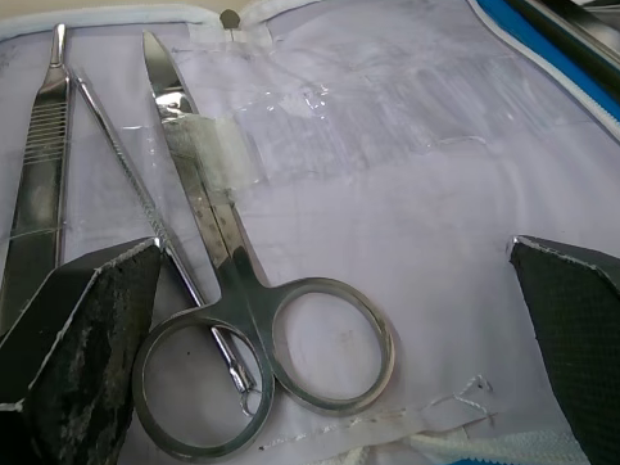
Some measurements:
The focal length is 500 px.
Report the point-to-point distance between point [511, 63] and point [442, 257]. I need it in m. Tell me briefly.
0.074 metres or so.
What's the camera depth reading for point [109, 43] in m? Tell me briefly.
Point [109, 43] sits about 0.153 metres away.
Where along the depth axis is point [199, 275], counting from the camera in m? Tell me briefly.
0.103 metres, roughly.
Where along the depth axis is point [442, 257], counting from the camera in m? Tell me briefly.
0.108 metres or so.
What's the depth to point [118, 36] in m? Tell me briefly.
0.156 metres, roughly.
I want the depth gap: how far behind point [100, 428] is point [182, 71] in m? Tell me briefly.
0.075 metres behind.
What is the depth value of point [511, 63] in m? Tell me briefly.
Its depth is about 0.148 metres.
